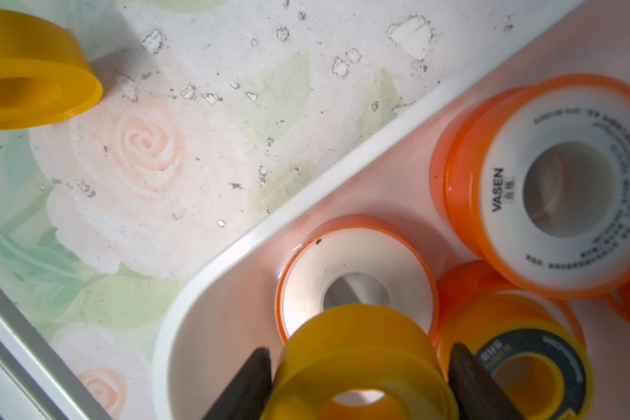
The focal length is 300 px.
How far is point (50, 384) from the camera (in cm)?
16.8
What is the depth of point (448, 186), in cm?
11.9
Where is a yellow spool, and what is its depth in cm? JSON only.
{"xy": [7, 69], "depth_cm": 10.9}
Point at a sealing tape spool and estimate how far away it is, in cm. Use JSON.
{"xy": [355, 263], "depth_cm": 13.3}
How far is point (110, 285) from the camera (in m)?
0.162
